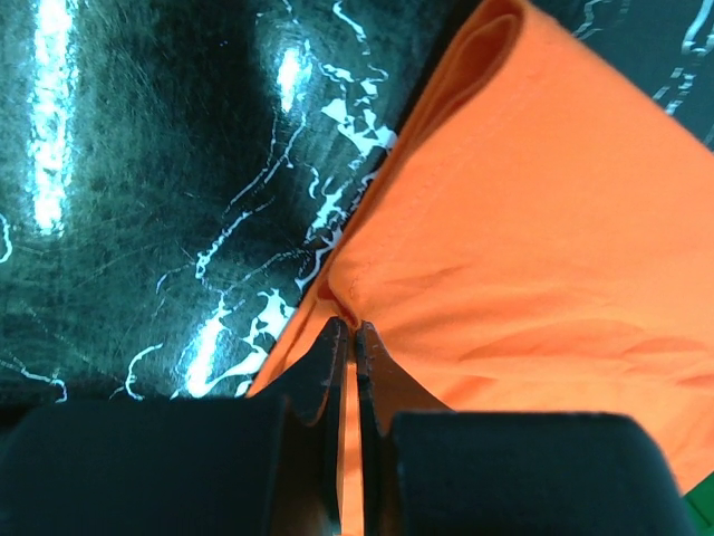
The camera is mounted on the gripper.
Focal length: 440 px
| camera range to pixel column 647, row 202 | 17.2 centimetres |
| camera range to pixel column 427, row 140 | 12.2 centimetres |
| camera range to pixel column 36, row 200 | 10.4 centimetres |
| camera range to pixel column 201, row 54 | 9.7 centimetres |
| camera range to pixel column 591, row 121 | 13.6 centimetres |
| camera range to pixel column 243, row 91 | 10.5 centimetres |
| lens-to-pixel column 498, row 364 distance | 20.9 centimetres |
